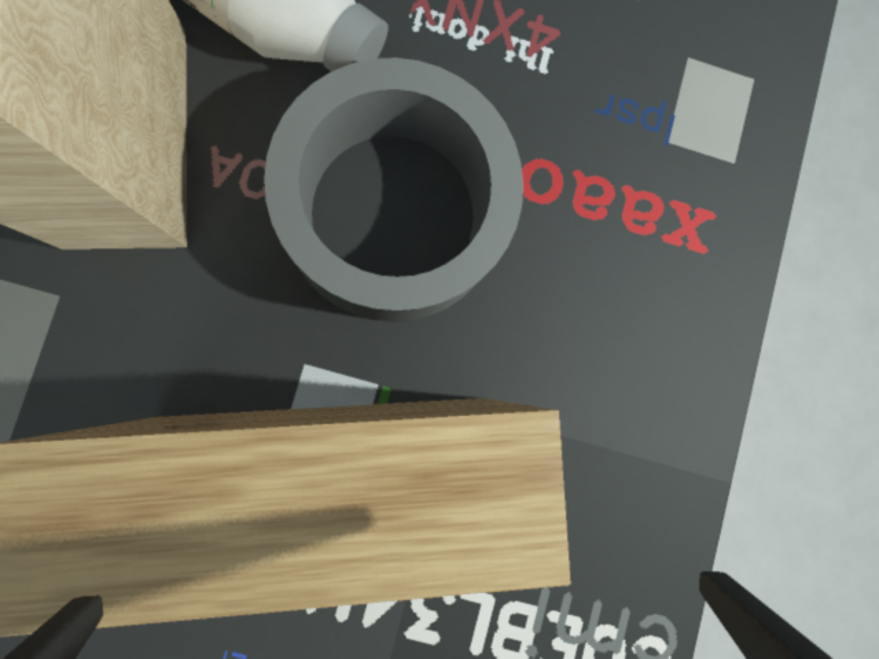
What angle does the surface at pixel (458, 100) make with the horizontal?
Approx. 1°.
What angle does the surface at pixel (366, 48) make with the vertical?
Approx. 1°.
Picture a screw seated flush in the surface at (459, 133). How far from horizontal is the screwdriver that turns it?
Approx. 0°.
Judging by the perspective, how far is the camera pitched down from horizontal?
Approx. 83°.
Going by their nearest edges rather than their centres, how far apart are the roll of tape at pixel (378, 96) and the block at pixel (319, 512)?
Approx. 3.8 centimetres.
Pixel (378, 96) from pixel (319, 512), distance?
Approx. 16.9 centimetres.
